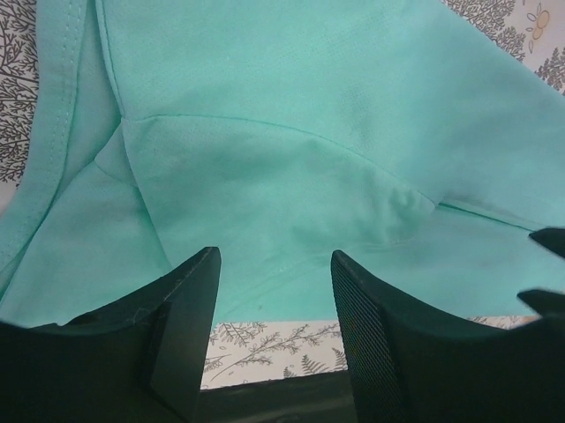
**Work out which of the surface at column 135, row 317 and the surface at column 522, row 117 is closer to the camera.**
Looking at the surface at column 135, row 317 and the surface at column 522, row 117, the camera sits closer to the surface at column 135, row 317.

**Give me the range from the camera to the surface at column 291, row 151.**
The z-distance from the camera to the surface at column 291, row 151 is 0.178 m.

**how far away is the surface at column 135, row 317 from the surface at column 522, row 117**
The distance from the surface at column 522, row 117 to the surface at column 135, row 317 is 0.272 m.

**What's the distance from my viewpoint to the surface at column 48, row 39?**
The z-distance from the camera to the surface at column 48, row 39 is 0.125 m.

